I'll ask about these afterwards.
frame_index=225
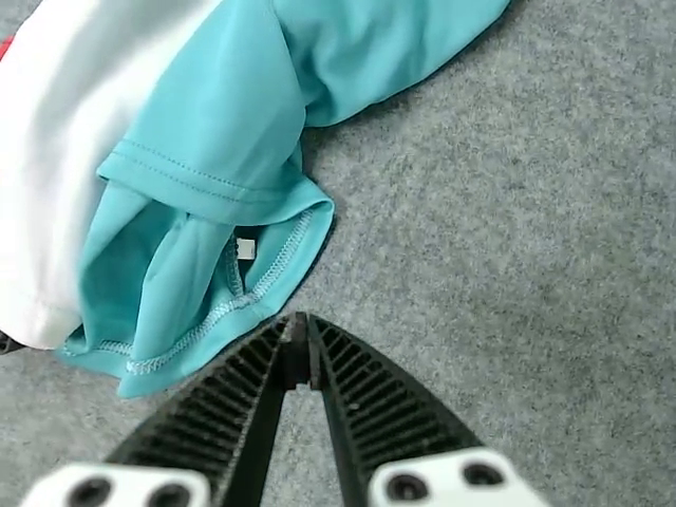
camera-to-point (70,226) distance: 21.1 centimeters
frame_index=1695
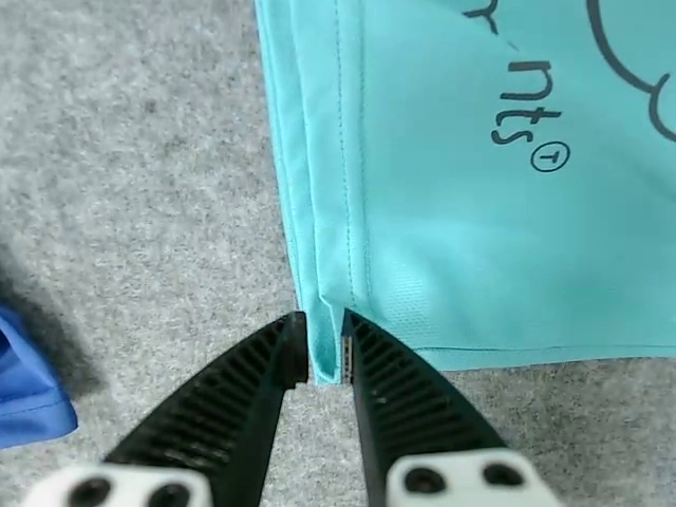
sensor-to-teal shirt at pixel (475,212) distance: 15.8 centimeters
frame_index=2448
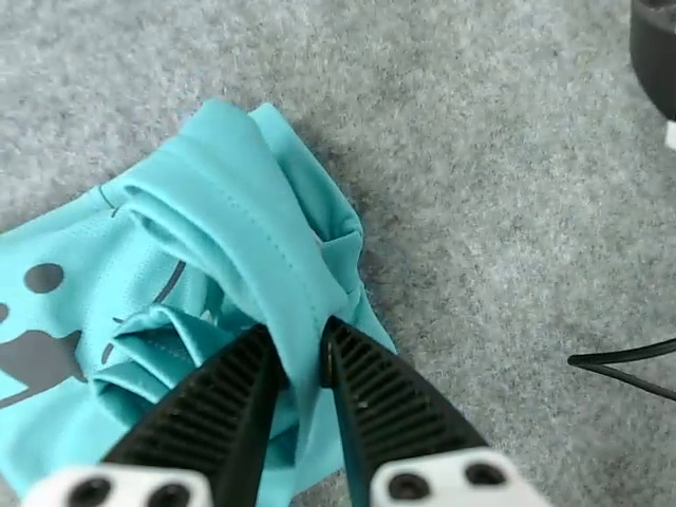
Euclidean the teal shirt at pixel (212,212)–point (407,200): 10.0 centimeters
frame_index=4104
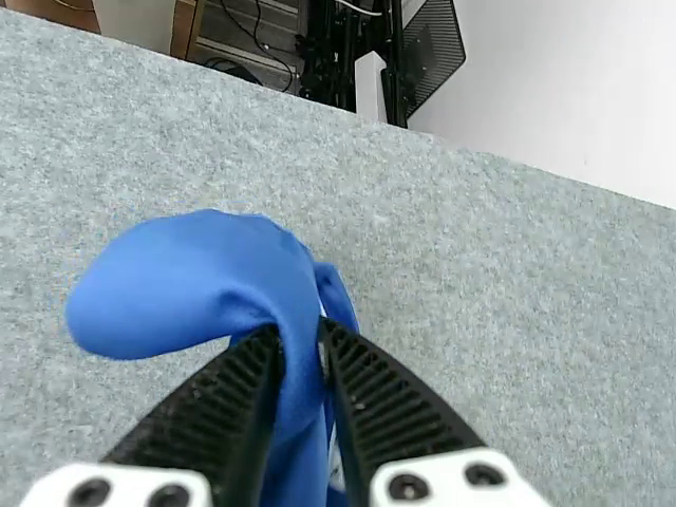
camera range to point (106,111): 38.2 centimeters
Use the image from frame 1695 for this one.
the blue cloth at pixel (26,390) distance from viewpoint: 18.4 centimeters
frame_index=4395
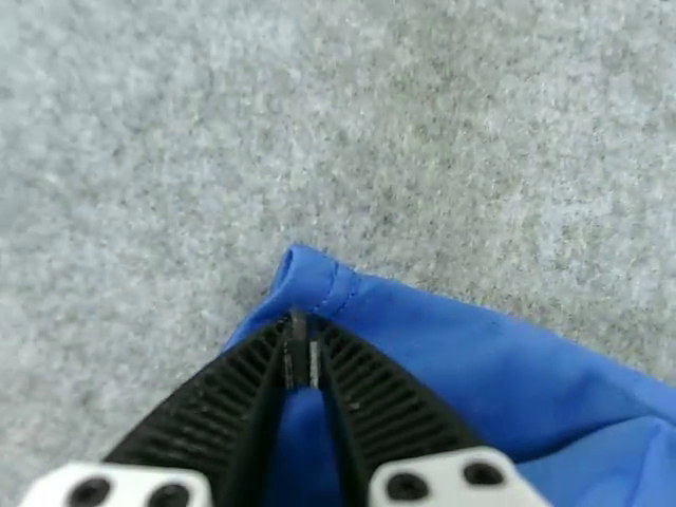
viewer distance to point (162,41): 11.8 centimeters
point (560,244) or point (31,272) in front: point (31,272)
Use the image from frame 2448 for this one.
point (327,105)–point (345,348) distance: 11.5 centimeters
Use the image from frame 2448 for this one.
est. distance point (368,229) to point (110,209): 10.0 centimeters
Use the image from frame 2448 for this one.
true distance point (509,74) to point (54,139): 18.6 centimeters
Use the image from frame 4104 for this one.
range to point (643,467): 41.8 centimeters
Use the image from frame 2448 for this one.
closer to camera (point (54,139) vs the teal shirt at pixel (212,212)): the teal shirt at pixel (212,212)
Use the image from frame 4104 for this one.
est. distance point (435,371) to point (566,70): 56.9 centimeters
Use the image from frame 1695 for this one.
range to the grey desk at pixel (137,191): 16.8 centimeters
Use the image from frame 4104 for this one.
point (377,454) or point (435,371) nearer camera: point (377,454)
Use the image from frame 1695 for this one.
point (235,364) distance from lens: 10.6 centimeters
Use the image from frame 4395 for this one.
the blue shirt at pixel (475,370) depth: 12.9 centimeters
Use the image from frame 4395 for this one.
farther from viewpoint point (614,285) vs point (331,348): point (614,285)
